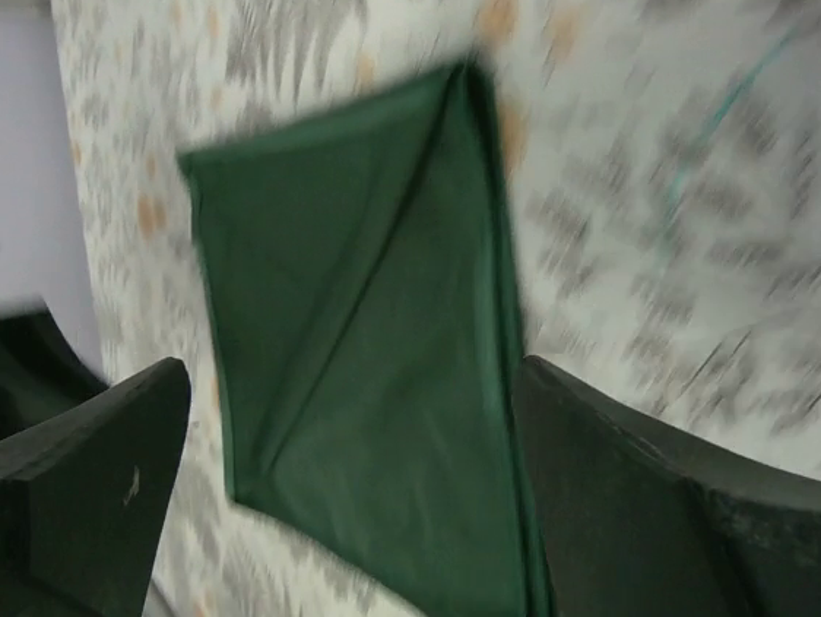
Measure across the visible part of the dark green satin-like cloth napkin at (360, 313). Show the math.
Real span ≈ 23.3 cm
Edges: (334, 110), (396, 593)
Span in the image = √((396 - 334)² + (593 - 110)²) = 487 px
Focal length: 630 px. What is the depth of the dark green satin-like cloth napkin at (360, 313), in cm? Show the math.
Depth = focal length · real span / span in the image = 630 · 23.3 / 487 = 30.1 cm
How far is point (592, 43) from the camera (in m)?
0.179
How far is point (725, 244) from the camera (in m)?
0.161
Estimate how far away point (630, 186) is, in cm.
17.9
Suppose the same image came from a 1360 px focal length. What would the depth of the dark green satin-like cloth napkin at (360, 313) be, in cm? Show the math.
Depth = focal length · real span / span in the image = 1360 · 23.3 / 487 = 65.1 cm
